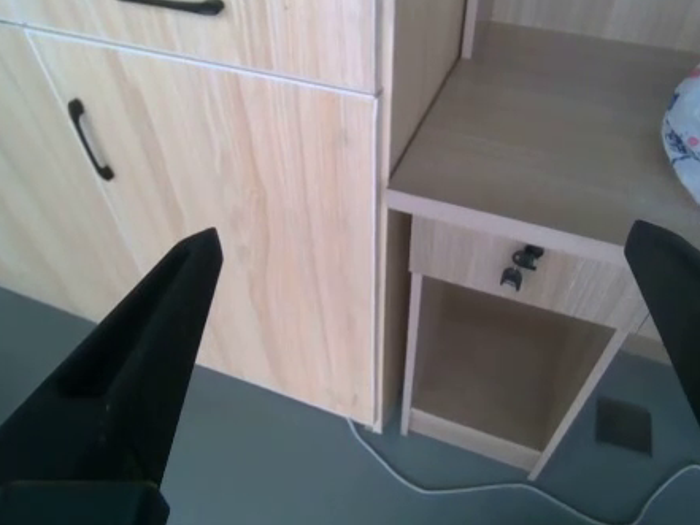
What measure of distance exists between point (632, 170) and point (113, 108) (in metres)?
0.618

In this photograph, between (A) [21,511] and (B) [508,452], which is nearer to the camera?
(A) [21,511]

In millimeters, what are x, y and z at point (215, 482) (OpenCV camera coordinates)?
(-258, 427, 1020)

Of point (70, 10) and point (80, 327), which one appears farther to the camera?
point (80, 327)

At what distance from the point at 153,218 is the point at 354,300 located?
0.320m

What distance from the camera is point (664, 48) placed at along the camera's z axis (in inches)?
29.74

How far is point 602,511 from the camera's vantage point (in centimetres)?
97.0

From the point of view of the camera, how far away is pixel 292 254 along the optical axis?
0.721 metres

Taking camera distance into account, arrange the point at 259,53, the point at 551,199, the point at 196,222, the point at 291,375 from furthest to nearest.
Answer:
the point at 291,375 > the point at 196,222 > the point at 551,199 > the point at 259,53

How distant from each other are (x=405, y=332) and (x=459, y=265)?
30.6 centimetres

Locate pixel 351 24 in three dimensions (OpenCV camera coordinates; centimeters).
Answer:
(0.2, -20.8, 46.1)

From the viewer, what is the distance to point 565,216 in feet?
1.786

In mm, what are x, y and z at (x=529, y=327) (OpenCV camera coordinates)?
(379, 139, 1089)

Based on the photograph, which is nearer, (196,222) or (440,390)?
(196,222)

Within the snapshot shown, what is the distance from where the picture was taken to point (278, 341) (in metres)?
0.908

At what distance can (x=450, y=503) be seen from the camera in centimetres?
98.9

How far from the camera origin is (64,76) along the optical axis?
638mm

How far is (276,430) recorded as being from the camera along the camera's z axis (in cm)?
108.4

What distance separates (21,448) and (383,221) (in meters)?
0.559

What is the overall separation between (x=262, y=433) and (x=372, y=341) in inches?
16.41

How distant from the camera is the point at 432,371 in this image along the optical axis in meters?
1.035

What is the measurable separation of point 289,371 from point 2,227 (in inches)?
23.58

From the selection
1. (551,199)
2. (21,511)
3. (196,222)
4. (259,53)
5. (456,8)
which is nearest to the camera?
(21,511)
